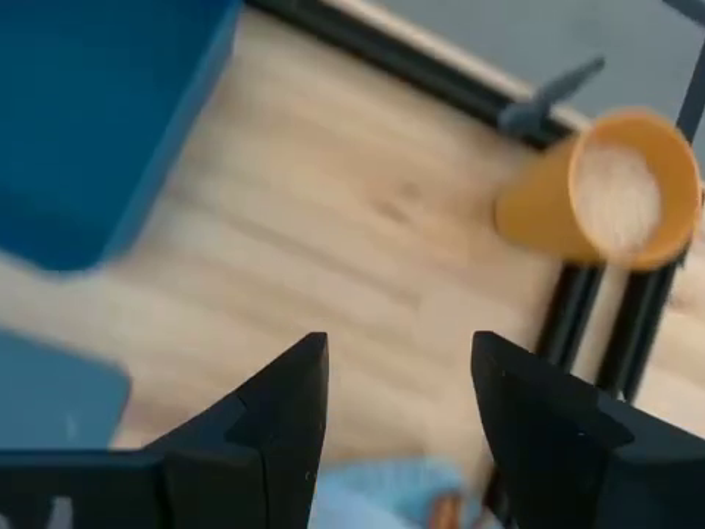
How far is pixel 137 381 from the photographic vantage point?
0.289m

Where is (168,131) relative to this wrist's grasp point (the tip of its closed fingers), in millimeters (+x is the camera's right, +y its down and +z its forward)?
(-104, -86, 129)

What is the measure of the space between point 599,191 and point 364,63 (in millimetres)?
173

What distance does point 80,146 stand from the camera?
0.943 feet

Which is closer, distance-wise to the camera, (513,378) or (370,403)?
(513,378)

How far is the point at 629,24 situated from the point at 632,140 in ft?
4.406

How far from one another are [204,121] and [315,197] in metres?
0.084

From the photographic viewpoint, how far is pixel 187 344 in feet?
0.969

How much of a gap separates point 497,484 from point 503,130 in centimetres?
24.3

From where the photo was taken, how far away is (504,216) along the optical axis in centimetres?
32.0

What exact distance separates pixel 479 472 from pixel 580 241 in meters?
0.178

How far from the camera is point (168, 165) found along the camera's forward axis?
282 millimetres

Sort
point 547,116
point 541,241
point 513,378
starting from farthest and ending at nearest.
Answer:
point 547,116 > point 541,241 > point 513,378

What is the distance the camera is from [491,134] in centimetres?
34.1

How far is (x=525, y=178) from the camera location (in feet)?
0.975

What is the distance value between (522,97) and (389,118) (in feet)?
0.336

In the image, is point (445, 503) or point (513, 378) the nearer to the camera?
point (513, 378)

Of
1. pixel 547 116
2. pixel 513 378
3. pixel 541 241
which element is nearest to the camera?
pixel 513 378

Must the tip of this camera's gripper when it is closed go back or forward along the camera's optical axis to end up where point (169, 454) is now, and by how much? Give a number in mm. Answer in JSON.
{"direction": "back", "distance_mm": 74}

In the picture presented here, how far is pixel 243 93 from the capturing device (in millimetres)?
308

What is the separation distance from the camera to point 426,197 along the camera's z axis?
1.083 feet

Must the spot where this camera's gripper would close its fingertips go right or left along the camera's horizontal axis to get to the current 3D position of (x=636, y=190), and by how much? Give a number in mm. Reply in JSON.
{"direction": "right", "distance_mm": 148}

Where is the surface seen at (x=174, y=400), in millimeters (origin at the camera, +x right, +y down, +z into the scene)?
(-110, 84, 292)

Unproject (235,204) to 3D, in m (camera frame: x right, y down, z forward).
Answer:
(-0.074, -0.038, 0.305)

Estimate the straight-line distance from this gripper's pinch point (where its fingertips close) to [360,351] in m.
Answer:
0.211

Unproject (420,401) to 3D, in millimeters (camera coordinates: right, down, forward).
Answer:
(47, 94, 322)
